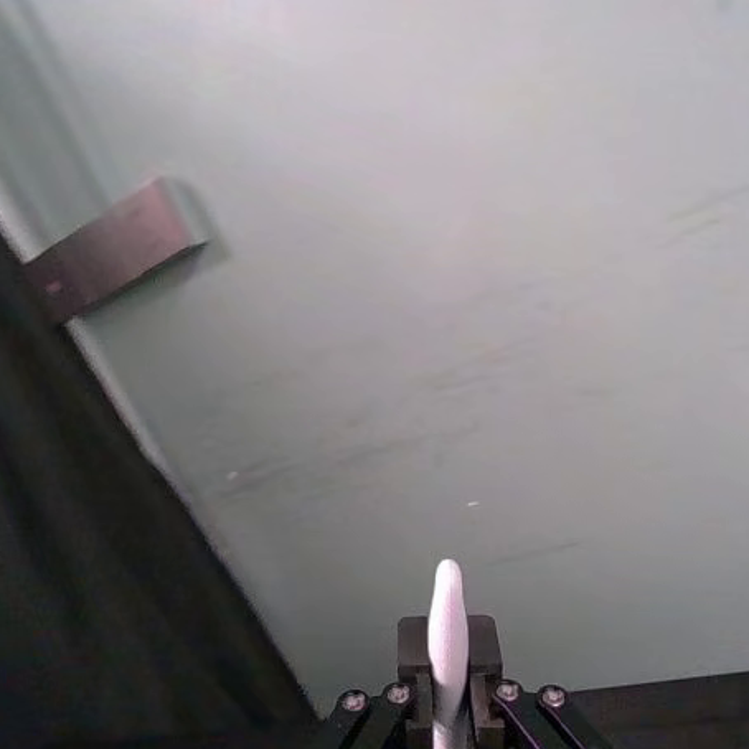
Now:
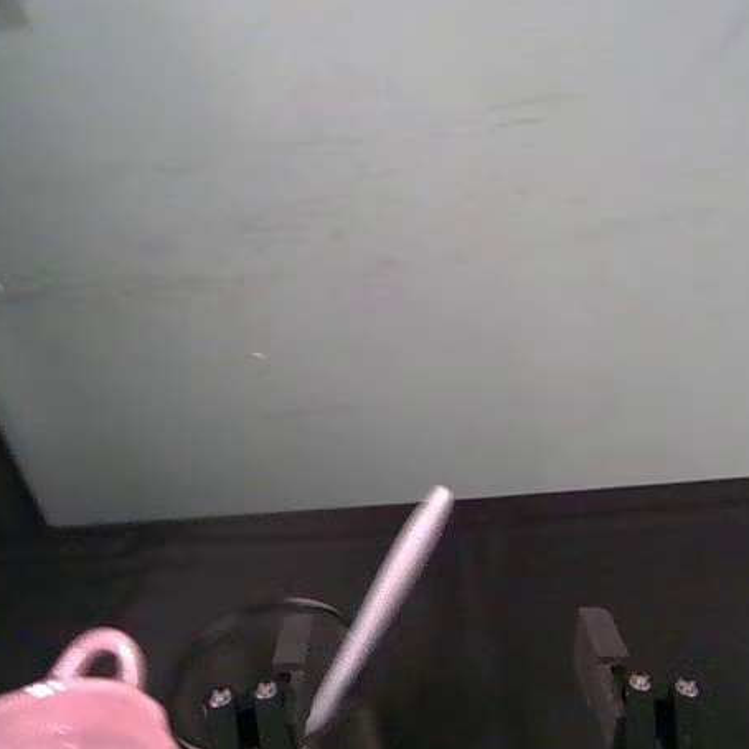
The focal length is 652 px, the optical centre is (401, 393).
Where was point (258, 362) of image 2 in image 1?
[473, 509]
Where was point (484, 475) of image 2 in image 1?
[745, 597]
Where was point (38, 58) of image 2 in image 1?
[241, 280]
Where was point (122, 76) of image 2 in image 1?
[310, 278]
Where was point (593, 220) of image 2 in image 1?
out of view
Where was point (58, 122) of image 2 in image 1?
[263, 329]
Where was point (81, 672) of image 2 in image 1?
out of view
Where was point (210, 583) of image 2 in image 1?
out of view
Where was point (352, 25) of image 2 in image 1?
[508, 179]
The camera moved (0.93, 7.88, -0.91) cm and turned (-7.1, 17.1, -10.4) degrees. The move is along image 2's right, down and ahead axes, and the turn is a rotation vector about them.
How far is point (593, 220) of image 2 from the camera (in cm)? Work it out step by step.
Same point in image 1: out of view, so can't triangulate
Depth by eye ≈ 73.5 cm
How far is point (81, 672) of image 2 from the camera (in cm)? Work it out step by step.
Same point in image 1: out of view, so can't triangulate
Depth by eye ≈ 35.5 cm
